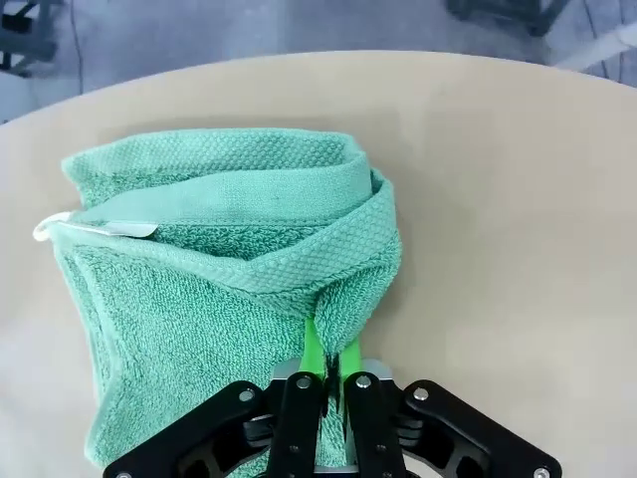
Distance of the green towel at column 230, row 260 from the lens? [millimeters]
around 132mm
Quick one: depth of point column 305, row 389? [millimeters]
around 99mm
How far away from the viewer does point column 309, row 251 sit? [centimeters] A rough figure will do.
around 12cm
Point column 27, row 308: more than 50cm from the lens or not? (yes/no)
no
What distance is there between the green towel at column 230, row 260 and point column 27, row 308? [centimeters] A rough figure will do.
around 22cm
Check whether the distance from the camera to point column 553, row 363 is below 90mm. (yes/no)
no
